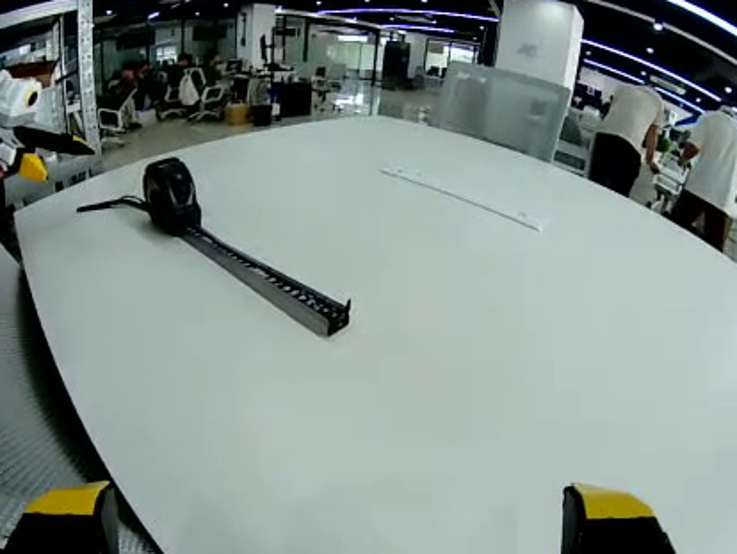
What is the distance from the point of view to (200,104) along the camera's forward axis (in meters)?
4.27

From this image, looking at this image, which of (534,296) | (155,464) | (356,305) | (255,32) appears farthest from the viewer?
(255,32)

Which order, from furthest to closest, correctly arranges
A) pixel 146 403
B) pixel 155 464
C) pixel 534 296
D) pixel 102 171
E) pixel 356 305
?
pixel 102 171
pixel 534 296
pixel 356 305
pixel 146 403
pixel 155 464

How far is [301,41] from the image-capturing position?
5.51m

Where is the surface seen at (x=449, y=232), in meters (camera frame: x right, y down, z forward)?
(0.108, -0.060, 0.496)

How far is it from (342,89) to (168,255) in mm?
5887

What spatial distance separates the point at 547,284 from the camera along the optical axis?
419 mm

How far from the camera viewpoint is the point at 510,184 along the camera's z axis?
74.9cm

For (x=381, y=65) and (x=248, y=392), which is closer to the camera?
(x=248, y=392)

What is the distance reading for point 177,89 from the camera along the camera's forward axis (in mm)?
4373

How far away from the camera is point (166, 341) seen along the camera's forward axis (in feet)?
0.88

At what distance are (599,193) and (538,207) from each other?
409 millimetres

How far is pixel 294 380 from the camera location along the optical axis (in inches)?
10.08

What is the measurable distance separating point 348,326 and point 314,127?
2.822ft

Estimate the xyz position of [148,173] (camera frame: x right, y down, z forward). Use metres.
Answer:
(-0.266, -0.135, 0.399)

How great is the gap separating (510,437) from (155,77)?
594.1 cm

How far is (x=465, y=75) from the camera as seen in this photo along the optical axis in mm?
1224

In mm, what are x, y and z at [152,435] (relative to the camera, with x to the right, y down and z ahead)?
(-137, 100, 197)

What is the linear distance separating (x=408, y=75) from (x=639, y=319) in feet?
21.21

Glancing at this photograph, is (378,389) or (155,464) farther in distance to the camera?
(378,389)

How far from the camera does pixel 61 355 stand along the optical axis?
234 millimetres

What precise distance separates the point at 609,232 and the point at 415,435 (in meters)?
0.63

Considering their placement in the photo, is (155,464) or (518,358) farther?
(518,358)
